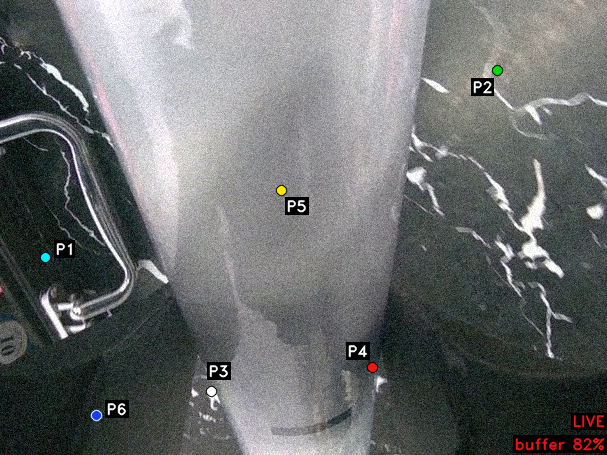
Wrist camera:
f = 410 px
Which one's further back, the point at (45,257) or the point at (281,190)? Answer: The point at (45,257)
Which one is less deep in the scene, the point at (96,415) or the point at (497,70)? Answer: The point at (96,415)
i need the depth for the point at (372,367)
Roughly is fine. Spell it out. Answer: Twelve centimetres
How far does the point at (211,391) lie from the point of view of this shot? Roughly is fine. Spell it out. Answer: Twenty-eight centimetres
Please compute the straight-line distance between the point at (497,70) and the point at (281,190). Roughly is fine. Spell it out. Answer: Fourteen centimetres
